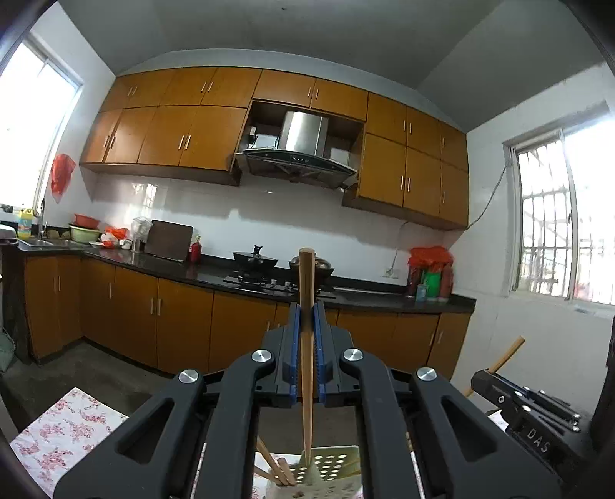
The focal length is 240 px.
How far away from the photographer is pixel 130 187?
1.757 metres

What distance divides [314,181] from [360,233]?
59.8 cm

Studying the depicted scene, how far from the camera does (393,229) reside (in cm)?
207.7

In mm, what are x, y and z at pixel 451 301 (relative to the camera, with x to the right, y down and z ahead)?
(1306, 468, 1823)

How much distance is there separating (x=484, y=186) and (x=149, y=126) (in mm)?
2863

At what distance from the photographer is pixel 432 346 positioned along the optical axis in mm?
1510

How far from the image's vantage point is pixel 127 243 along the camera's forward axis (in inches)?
64.72

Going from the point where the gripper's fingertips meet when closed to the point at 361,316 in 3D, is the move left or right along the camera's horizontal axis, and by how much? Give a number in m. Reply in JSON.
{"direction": "right", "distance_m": 0.343}

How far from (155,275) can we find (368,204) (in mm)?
1627

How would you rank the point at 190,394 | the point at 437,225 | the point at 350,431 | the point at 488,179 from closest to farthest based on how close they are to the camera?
1. the point at 190,394
2. the point at 350,431
3. the point at 488,179
4. the point at 437,225

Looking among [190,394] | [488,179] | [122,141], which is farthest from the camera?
[488,179]

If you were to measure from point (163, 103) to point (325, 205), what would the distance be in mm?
1686

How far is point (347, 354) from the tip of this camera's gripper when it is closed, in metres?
0.051

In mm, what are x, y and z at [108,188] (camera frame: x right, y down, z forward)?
(-2001, -615, 1718)

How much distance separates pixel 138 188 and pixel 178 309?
1.328m

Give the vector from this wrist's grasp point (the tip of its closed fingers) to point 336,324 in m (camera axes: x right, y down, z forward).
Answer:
(0.182, 0.432, 1.285)

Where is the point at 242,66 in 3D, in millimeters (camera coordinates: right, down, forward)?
(-540, -1539, 1509)

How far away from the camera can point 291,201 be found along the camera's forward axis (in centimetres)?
195.3

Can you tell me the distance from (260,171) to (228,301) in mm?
1051

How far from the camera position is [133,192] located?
1.761m

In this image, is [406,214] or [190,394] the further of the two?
[406,214]

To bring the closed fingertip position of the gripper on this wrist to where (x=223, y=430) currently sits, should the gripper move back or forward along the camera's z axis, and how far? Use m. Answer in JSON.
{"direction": "back", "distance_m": 0.083}

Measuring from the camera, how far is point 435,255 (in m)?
1.920

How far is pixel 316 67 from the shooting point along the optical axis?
163.9cm

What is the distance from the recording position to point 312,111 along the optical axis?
5.318 feet

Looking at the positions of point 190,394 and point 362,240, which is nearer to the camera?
point 190,394
